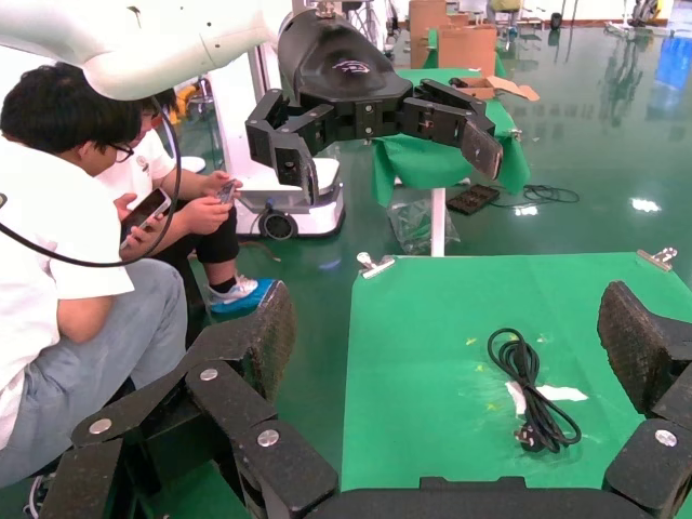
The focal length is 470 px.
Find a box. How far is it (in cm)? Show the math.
Pixel: (466, 42)
Opposite edges: (439, 50), (495, 50)
Span in the image = 495 - 439 = 56 px
Physical span: about 42.2 cm
Distance = focal length * physical span / span in the image = 470 * 42.2 / 56 = 354.2 cm
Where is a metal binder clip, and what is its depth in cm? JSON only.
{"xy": [374, 269], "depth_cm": 91.2}
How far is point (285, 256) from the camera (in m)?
2.366
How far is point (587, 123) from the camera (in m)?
3.784
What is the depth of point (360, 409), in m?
0.635
